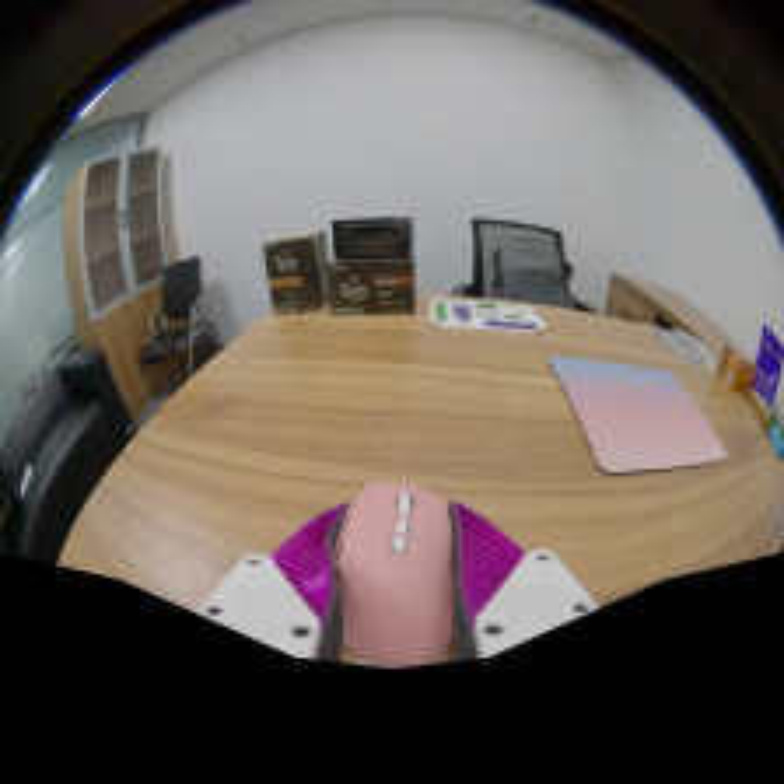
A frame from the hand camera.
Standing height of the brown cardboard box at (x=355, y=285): 3 in
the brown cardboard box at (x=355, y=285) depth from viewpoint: 19 in
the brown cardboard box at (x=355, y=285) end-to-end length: 6 in
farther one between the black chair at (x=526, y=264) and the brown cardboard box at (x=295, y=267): the black chair
